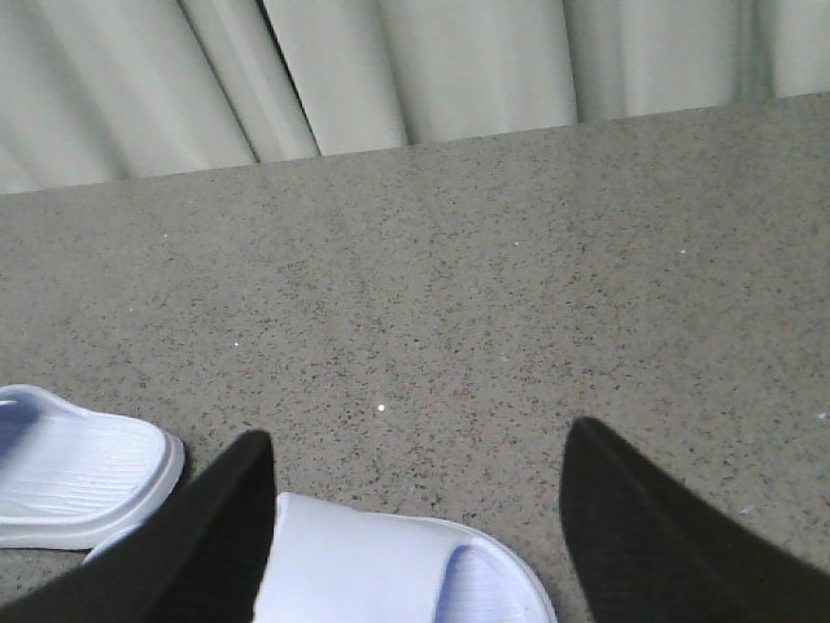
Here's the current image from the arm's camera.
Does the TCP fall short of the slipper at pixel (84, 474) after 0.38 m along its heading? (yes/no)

No.

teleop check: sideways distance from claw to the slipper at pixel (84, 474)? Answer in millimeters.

It's 198 mm to the left.

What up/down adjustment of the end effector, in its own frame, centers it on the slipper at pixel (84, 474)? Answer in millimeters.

Shift 162 mm down.

